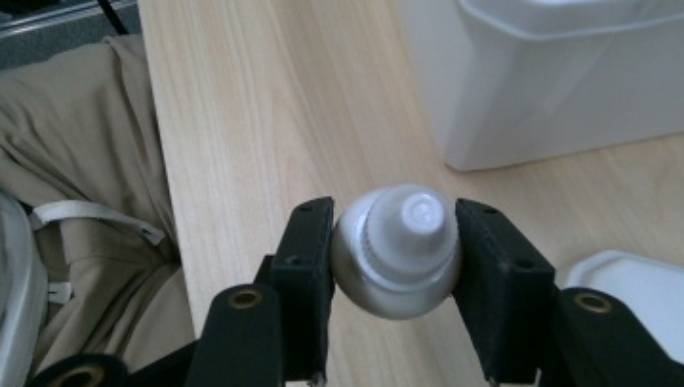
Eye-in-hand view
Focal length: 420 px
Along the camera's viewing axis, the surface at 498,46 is 11.6 centimetres out.
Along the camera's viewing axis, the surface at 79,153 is 33.5 centimetres out.
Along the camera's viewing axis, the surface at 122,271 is 31.5 centimetres out.
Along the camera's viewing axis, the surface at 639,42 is 12.1 centimetres out.
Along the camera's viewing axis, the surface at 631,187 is 20.7 centimetres out.
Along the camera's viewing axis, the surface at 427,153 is 22.2 centimetres out.
